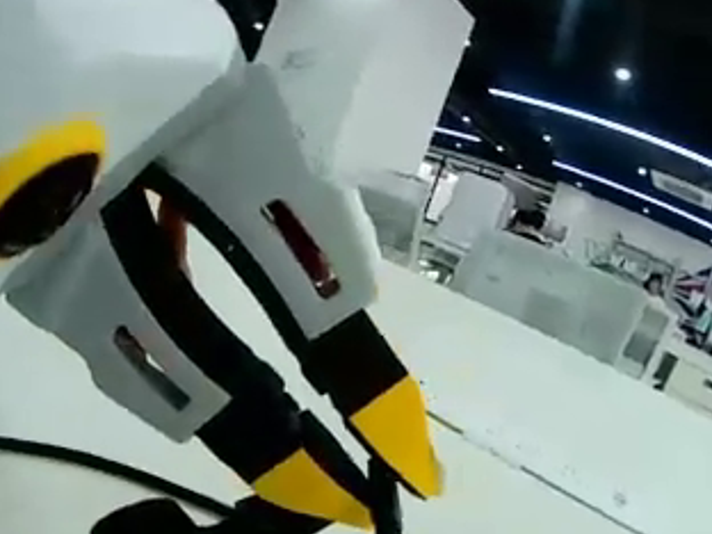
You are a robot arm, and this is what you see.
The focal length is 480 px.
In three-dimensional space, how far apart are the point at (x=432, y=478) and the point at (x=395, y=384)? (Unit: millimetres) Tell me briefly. roughly 34 mm
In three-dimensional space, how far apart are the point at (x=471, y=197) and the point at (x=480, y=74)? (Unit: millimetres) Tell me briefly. roughly 2901 mm
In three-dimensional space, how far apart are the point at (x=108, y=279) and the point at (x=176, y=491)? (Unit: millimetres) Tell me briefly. roughly 125 mm
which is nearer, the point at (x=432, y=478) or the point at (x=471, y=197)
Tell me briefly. The point at (x=432, y=478) is the nearer one.
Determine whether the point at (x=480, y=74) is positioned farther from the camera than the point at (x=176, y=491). yes
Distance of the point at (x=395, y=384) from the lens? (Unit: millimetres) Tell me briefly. Estimated at 118 mm.
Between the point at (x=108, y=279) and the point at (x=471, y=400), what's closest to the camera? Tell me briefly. The point at (x=108, y=279) is nearer the lens.
